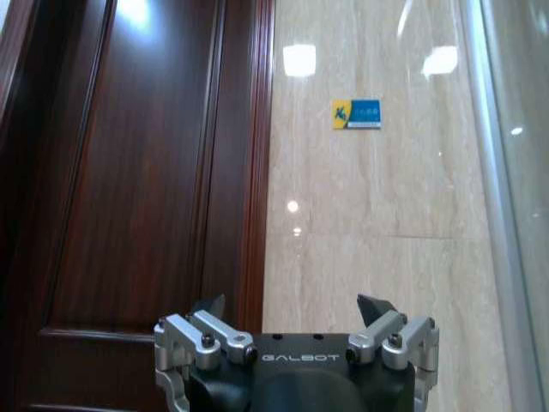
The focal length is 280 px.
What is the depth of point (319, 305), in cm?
64.7
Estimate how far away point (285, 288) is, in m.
0.66
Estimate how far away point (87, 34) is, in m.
1.04
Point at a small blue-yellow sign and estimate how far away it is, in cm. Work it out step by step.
Location: (349, 113)
Endpoints: (332, 114), (380, 114)
Apparent span = 380 − 332 = 48 px
Actual span ≈ 12.7 cm
Depth = focal length × actual span / apparent span = 280 × 12.7 / 48 = 74.1 cm
